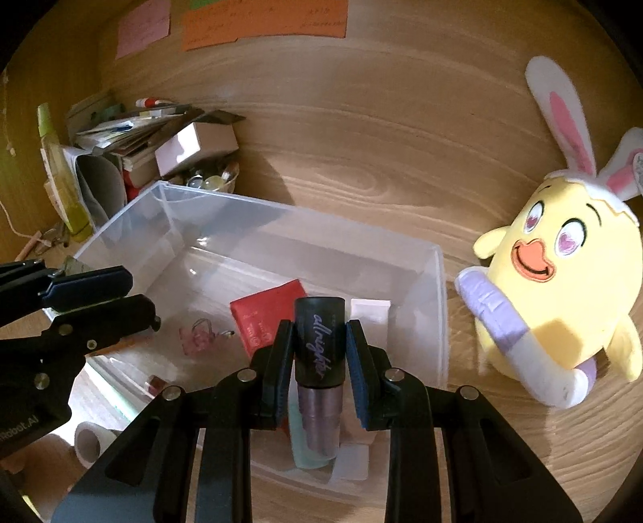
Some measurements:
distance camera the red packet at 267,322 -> Approximately 6.5 inches
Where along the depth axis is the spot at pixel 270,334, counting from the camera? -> Approximately 6.3 inches
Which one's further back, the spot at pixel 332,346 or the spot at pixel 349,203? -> The spot at pixel 349,203
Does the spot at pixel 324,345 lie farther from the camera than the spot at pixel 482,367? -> No
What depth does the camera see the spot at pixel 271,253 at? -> Approximately 8.4 inches
